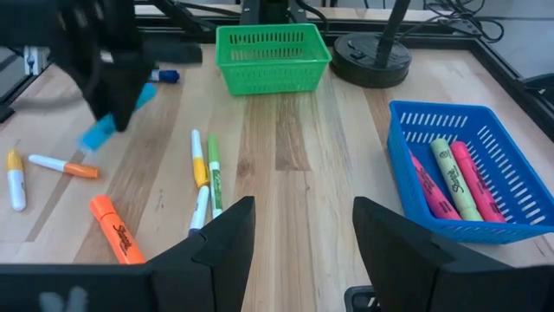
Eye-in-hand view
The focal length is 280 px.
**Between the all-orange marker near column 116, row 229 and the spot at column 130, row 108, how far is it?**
11.9 cm

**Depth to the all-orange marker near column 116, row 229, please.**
24.7 cm

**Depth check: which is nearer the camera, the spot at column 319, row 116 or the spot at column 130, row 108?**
The spot at column 130, row 108

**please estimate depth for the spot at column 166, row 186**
29.8 cm

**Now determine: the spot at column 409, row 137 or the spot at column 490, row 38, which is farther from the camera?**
The spot at column 490, row 38

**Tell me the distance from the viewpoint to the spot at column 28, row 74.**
42.3 cm

